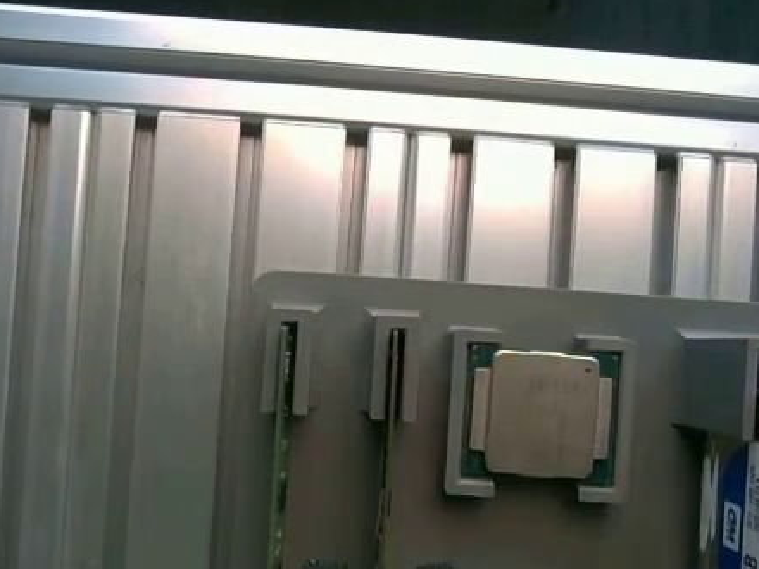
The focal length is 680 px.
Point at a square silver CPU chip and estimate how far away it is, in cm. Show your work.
Location: (544, 399)
Edges: (537, 475), (548, 352)
Apparent span = sqrt((548 - 537)**2 + (475 - 352)**2) = 123 px
Actual span ~ 4.3 cm
Distance from the camera = focal length * actual span / apparent span = 680 * 4.3 / 123 = 23.8 cm
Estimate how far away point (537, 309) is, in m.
0.251
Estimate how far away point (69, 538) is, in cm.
25.0
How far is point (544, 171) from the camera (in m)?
0.258
